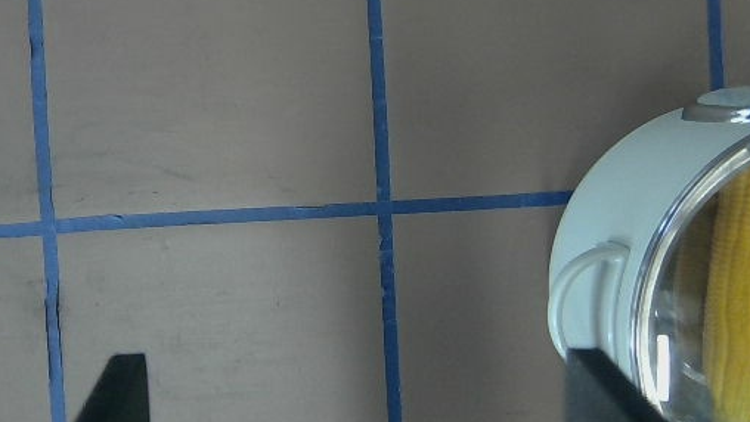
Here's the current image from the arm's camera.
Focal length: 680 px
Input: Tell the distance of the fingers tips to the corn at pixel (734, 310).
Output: ~35.7 cm
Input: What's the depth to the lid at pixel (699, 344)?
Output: ~43.5 cm
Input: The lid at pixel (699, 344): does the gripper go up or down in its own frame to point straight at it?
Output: down
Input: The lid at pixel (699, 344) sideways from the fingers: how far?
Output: right by 24.4 cm
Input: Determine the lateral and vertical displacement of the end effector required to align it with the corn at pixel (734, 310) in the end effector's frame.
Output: right by 25.0 cm, then down by 8.2 cm
